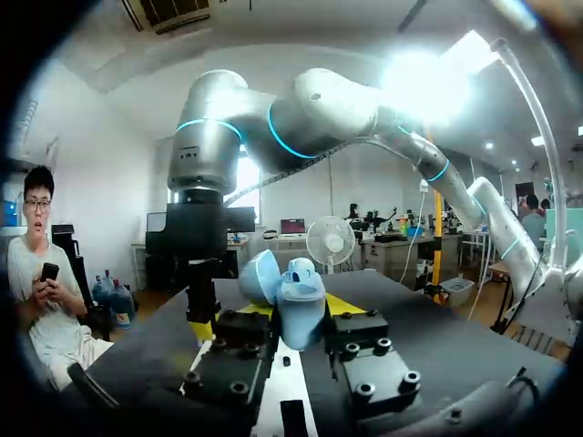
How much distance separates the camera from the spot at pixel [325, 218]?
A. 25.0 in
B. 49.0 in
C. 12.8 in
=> B
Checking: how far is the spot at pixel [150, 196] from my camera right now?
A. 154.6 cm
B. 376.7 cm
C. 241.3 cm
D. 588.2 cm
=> C
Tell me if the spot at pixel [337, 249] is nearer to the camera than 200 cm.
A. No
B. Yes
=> B
